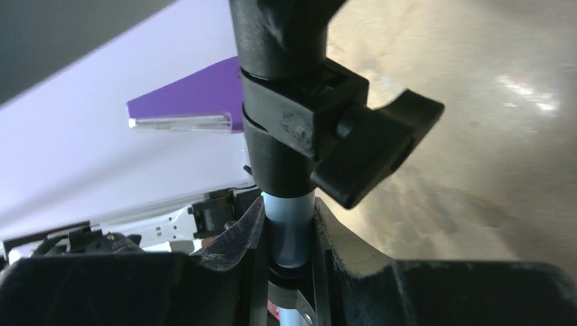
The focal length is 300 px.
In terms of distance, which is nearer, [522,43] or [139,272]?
[139,272]

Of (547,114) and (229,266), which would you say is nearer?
(229,266)

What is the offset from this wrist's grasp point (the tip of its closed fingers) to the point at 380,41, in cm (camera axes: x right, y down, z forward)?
(5.0, -9.6, 1.5)

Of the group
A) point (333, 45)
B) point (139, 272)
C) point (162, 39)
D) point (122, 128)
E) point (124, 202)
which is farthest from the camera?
point (124, 202)

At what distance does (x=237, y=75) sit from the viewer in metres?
0.411

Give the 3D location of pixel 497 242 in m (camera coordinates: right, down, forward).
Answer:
(0.083, 0.031, 0.120)

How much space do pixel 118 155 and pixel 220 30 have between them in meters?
0.408

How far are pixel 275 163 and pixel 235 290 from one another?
0.038 meters

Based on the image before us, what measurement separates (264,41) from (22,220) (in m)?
1.014

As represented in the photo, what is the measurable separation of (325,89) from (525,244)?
0.328 ft

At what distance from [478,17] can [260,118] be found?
91mm

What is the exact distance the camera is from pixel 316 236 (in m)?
0.104

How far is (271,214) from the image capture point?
107 mm

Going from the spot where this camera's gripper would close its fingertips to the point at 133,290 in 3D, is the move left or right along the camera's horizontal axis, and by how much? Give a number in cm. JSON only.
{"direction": "left", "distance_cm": 1.6}

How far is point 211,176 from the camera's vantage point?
89.1 centimetres

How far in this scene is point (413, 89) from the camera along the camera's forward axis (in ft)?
0.482

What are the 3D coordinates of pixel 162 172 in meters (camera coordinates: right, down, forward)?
(-0.367, 0.014, 0.820)

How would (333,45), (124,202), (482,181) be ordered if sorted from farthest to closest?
1. (124,202)
2. (333,45)
3. (482,181)

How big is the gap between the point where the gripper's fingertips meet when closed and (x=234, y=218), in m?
0.438

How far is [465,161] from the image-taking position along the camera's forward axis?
0.126 metres

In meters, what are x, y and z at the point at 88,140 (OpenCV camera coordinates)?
(-0.486, -0.062, 0.691)

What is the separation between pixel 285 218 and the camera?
10.5 cm

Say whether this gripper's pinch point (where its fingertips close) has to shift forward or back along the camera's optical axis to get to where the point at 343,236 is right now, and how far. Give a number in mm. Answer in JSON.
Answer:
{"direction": "back", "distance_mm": 55}

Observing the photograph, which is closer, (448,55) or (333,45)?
(448,55)

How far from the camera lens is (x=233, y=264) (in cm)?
6.7

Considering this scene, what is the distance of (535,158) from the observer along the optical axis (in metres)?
0.098

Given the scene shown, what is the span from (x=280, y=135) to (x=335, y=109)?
0.016 metres
